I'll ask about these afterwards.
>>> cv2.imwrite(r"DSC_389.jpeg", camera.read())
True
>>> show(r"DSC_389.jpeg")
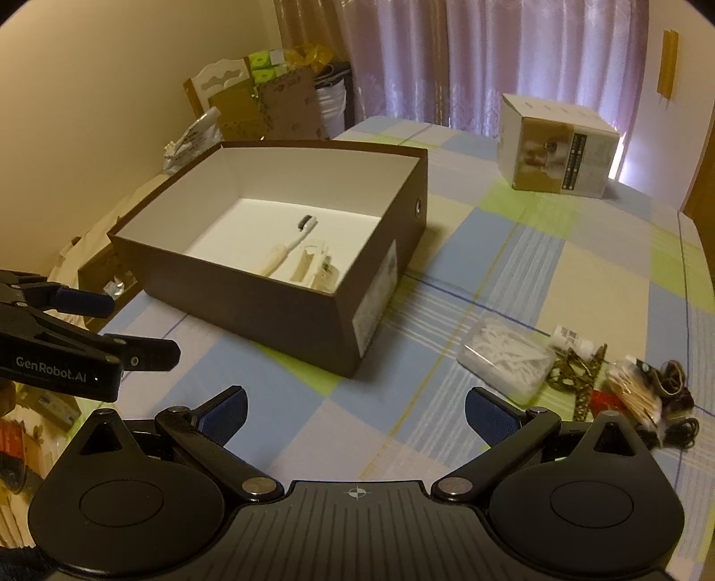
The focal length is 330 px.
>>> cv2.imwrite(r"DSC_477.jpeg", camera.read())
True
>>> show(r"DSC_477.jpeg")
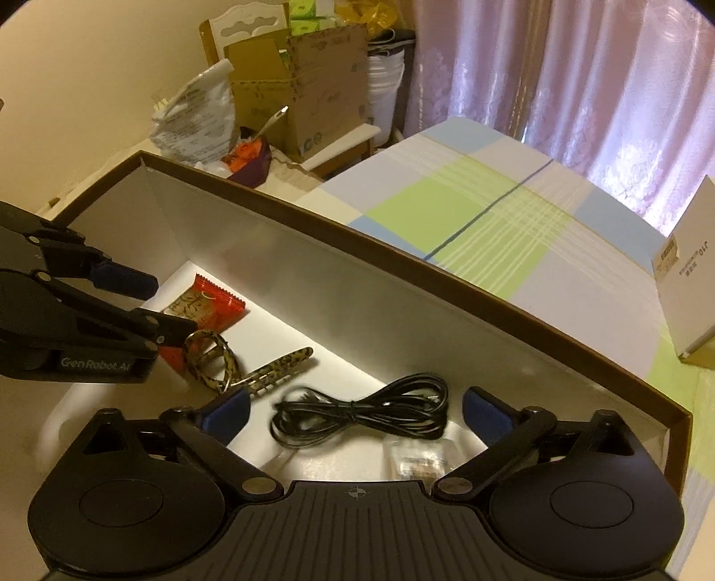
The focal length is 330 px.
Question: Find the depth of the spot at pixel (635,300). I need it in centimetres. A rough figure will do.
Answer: The spot at pixel (635,300) is at a depth of 24 cm.

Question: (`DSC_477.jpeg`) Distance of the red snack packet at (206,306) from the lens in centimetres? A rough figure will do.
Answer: Measured from the camera, the red snack packet at (206,306) is 22 cm away.

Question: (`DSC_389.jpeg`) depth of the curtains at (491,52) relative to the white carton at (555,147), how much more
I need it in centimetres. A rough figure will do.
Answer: The extra depth of the curtains at (491,52) over the white carton at (555,147) is 61 cm.

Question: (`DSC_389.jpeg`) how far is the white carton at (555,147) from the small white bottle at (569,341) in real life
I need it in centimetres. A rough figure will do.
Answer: The vector from the small white bottle at (569,341) to the white carton at (555,147) has a length of 33 cm.

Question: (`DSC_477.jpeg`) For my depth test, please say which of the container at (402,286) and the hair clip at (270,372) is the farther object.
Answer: Of the container at (402,286) and the hair clip at (270,372), the one with the larger depth is the hair clip.

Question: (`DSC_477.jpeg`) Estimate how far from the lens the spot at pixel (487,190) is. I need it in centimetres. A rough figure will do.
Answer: Measured from the camera, the spot at pixel (487,190) is 32 cm away.

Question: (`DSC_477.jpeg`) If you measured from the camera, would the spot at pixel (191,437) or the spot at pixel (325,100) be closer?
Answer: Between the spot at pixel (191,437) and the spot at pixel (325,100), the one more in the foreground is the spot at pixel (191,437).

